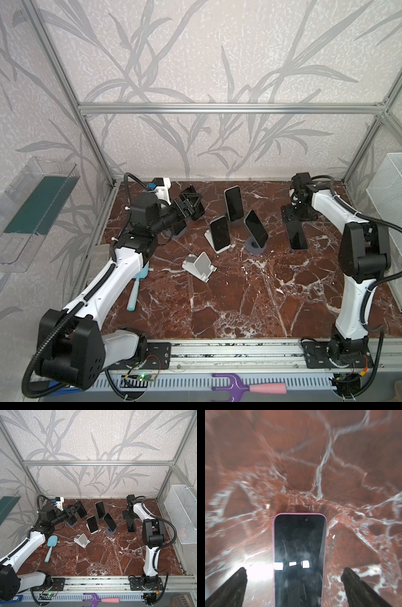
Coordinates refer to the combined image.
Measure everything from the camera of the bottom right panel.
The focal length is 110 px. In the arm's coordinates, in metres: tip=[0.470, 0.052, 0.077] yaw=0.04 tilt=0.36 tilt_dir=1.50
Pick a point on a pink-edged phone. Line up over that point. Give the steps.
Pink-edged phone: pixel (299, 556)
Going straight down, the gripper lands at: (290, 544)
Offset right in the picture ≈ 0.012 m
Offset up in the picture ≈ -0.018 m
Picture right, in the arm's axes = (cos(yaw), sin(yaw)) = (cos(0.04), sin(0.04)) = (0.999, 0.040)
Picture up, in the arm's axes = (-sin(yaw), cos(yaw)) = (-0.040, 0.999)
Move = offset right * picture right + offset up * picture up = 0.012 * (0.999, 0.040) + (-0.018) * (-0.040, 0.999) = (0.013, -0.018) m
Target = tip + move = (0.470, 0.052) + (0.013, -0.018) = (0.483, 0.034) m
Length of the move = sqrt(0.013^2 + (-0.018)^2) = 0.022 m
Lined up before moving (within 0.02 m)? 0.022 >= 0.02, so no
